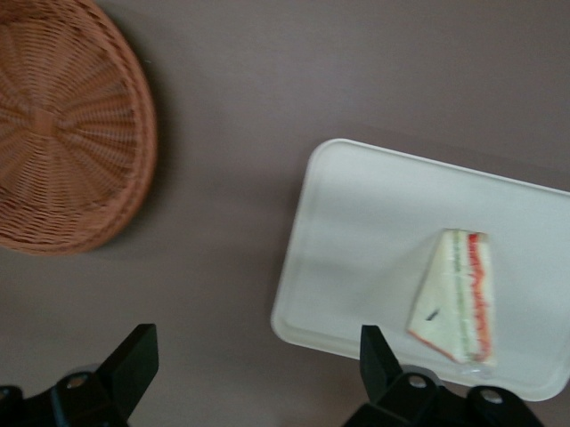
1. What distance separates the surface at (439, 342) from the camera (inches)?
~16.4 inches
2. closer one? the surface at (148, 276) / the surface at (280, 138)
The surface at (280, 138)
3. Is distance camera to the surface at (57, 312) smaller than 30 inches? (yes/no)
Yes
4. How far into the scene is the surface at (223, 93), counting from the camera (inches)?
~15.0 inches
